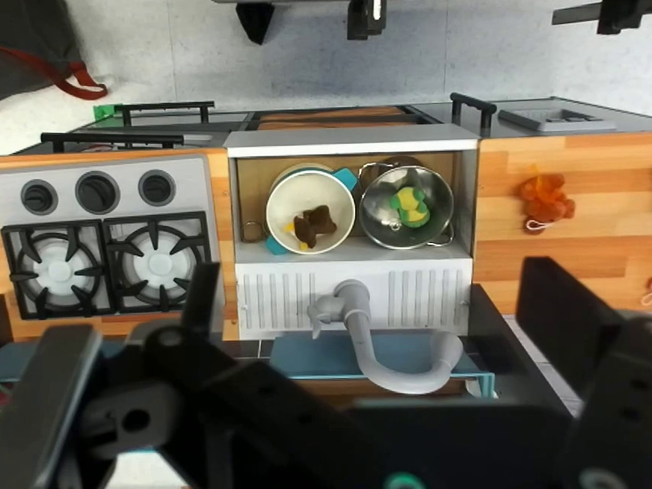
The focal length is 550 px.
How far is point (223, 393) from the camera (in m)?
0.09
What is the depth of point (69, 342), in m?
0.11
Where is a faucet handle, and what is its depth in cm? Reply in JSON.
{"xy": [324, 312], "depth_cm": 76.7}
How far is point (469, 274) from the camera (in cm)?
76.6
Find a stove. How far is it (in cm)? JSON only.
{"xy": [108, 222], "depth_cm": 73.9}
